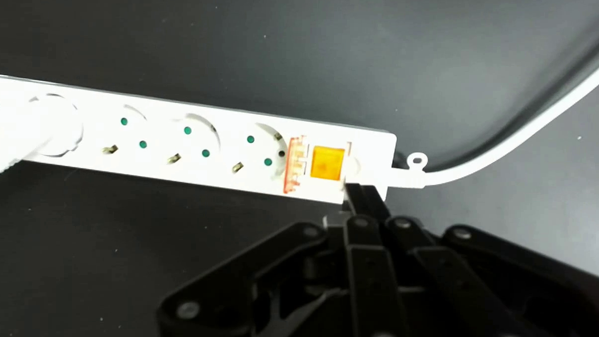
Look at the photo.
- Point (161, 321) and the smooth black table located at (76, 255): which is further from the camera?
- The smooth black table located at (76, 255)
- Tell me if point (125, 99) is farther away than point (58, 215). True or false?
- False
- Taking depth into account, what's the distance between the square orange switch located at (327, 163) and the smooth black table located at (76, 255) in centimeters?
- 20.9 centimetres
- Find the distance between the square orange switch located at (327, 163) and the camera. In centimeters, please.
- 23.1 centimetres
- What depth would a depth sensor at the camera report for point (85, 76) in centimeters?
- 26.0 centimetres
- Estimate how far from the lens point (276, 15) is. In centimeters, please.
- 25.3 centimetres
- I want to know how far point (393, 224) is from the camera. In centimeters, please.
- 12.9 centimetres
